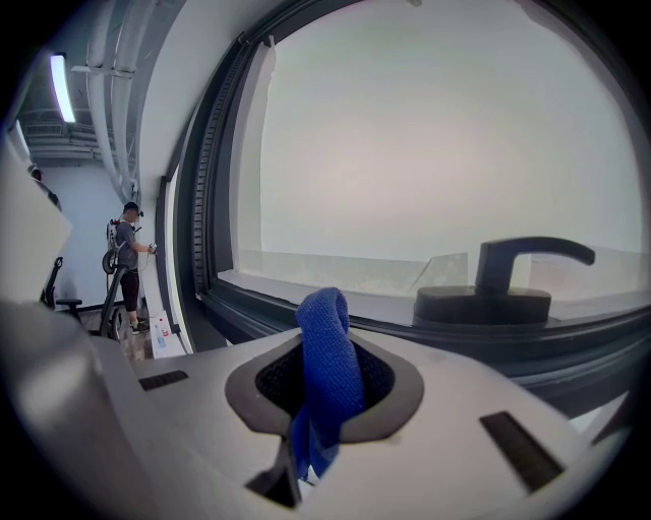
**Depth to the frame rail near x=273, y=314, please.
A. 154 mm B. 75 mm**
A

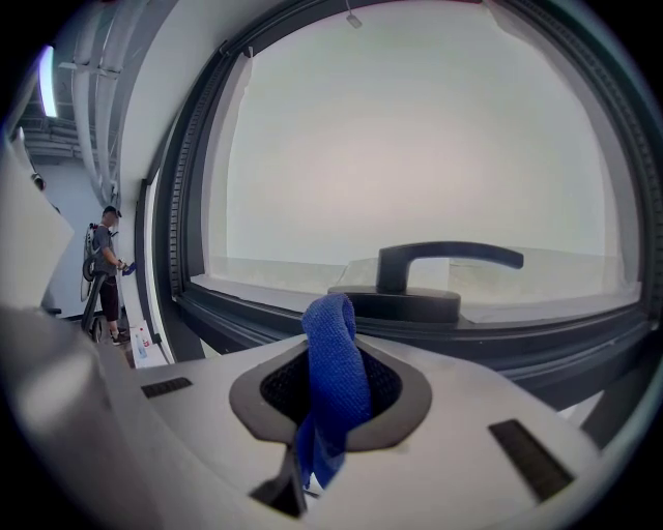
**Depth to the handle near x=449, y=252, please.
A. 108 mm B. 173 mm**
A

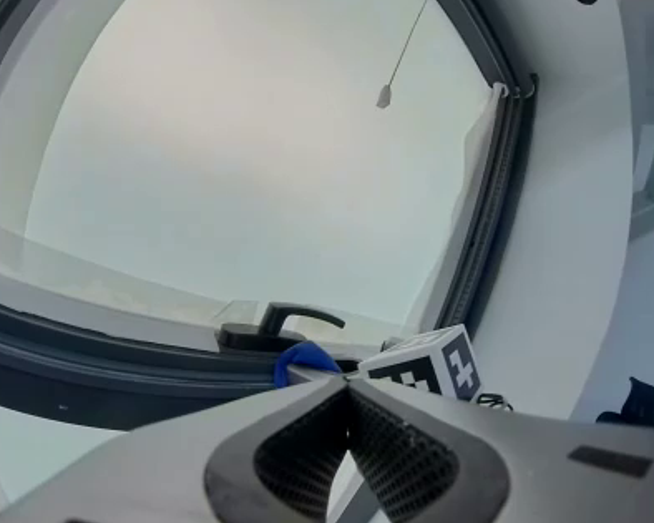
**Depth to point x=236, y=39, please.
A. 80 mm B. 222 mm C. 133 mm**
B

